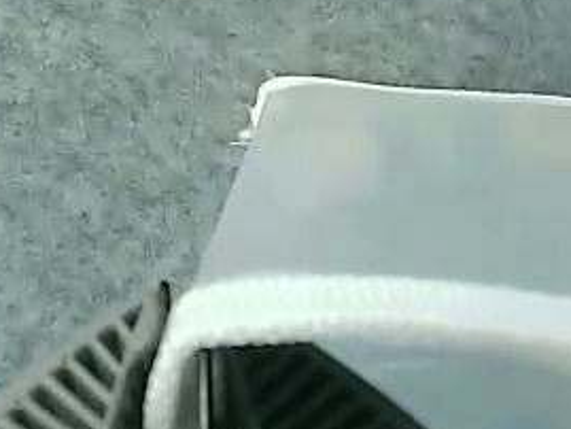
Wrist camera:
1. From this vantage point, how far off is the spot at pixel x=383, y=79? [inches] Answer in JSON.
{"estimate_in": 11.9}
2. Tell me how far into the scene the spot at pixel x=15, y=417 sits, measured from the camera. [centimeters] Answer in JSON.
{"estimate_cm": 10.5}
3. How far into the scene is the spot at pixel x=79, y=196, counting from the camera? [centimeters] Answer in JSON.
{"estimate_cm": 28.3}
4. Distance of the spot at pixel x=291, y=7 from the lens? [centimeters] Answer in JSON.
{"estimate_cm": 30.4}
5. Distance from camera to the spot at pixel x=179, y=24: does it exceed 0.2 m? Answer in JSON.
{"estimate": true}
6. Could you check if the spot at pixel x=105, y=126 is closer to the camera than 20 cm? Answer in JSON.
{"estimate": false}
